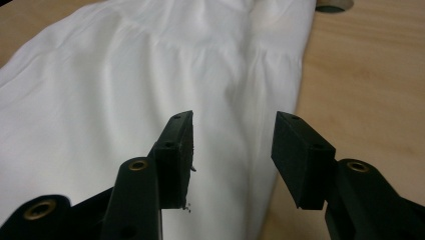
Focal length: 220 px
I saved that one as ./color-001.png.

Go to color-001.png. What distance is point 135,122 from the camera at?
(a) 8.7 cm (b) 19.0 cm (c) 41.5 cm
(b)

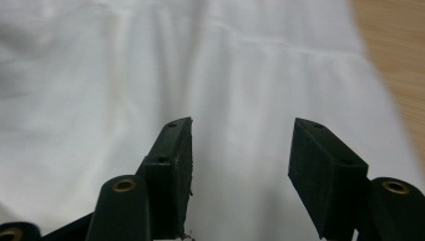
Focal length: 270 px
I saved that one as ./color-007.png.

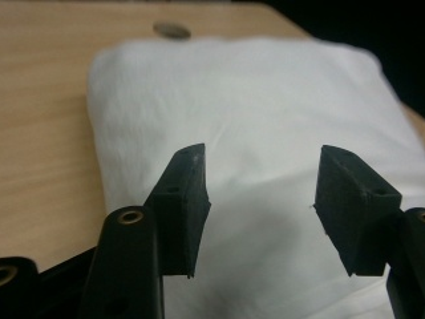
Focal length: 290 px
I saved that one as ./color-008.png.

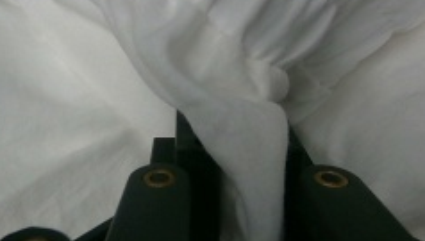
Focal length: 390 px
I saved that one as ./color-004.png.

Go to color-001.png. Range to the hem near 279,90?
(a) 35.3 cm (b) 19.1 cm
(b)

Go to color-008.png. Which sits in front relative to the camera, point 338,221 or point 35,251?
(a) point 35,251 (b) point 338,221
(b)

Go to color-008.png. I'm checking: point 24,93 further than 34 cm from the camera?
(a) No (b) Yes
(a)

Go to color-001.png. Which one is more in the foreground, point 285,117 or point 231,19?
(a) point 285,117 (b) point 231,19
(a)

